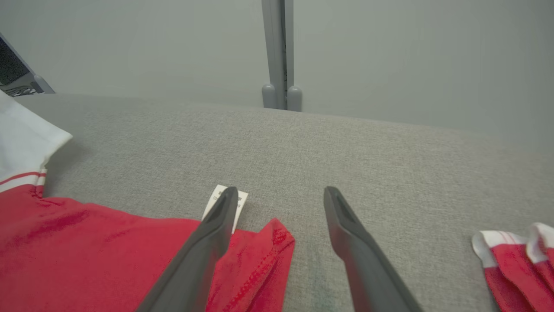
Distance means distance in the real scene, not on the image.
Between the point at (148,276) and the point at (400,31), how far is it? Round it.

54 cm

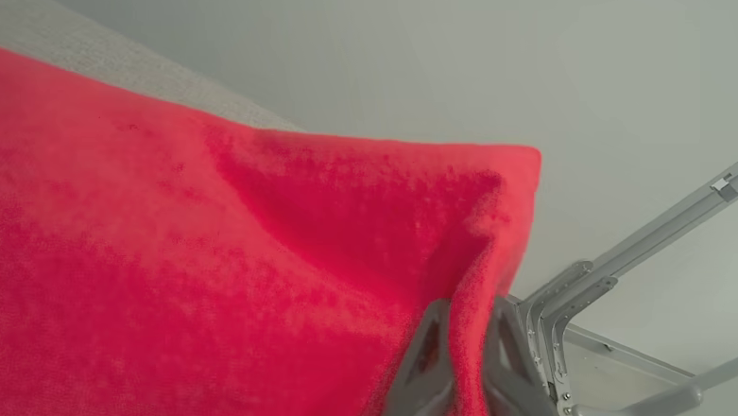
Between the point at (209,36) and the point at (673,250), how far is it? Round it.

76 cm

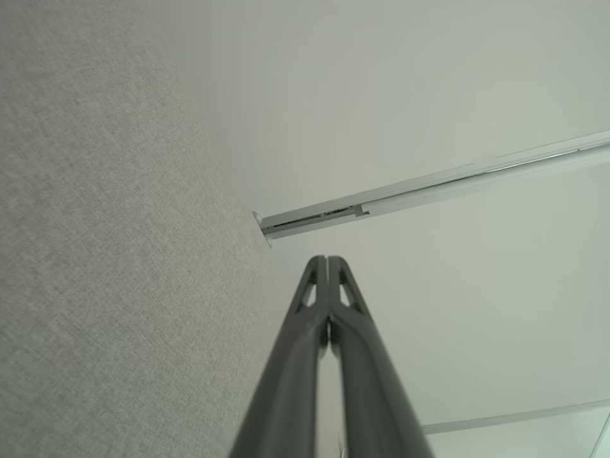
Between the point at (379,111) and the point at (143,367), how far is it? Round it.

61 cm

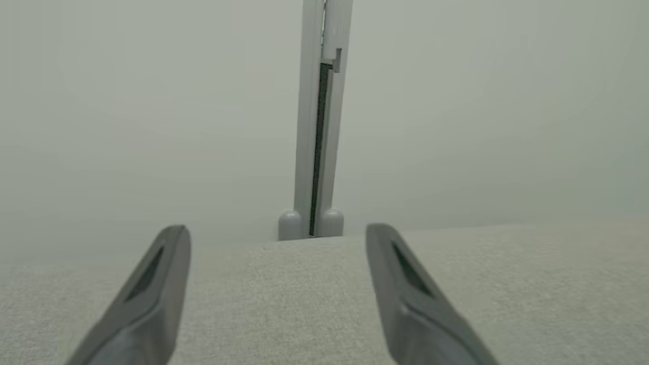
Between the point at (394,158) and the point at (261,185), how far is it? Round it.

22 cm

